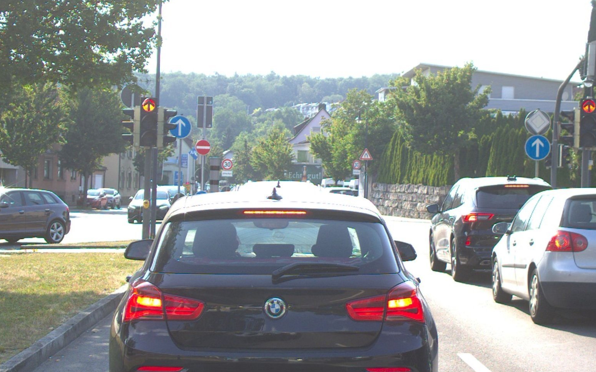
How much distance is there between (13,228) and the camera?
3222 centimetres

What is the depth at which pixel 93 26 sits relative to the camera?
17684 millimetres

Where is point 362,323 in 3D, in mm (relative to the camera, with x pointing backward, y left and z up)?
(-6543, -321, -678)

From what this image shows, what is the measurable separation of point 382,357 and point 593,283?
7555mm

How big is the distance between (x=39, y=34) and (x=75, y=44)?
56cm

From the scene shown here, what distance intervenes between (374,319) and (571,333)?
745cm

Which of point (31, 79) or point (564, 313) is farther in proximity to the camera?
point (31, 79)

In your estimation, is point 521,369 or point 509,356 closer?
point 521,369

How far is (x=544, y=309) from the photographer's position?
14231 mm

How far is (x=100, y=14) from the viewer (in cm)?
1847

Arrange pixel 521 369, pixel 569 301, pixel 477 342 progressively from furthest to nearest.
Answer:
pixel 569 301 → pixel 477 342 → pixel 521 369

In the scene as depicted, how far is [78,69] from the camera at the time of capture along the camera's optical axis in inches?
795

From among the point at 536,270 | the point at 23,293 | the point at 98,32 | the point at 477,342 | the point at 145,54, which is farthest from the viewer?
the point at 145,54

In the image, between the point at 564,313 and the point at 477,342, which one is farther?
the point at 564,313

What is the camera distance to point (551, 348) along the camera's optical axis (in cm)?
1225

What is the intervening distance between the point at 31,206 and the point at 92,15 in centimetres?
1439

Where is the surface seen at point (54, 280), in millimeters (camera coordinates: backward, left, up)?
(-18652, 3450, -1322)

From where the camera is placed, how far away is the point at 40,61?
17515mm

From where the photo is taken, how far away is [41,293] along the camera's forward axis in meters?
16.1

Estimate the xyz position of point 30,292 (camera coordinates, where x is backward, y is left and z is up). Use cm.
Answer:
(-1621, 329, -130)

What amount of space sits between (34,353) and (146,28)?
28.7 ft

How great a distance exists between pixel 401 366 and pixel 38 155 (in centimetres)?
7376

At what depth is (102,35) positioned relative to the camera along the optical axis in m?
17.6
